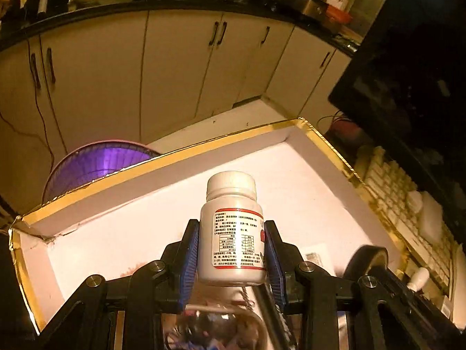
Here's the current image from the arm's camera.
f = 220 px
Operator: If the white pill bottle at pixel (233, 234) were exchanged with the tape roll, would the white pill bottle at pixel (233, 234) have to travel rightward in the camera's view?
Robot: Yes.
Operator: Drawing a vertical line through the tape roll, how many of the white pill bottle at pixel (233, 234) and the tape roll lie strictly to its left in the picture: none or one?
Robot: One.
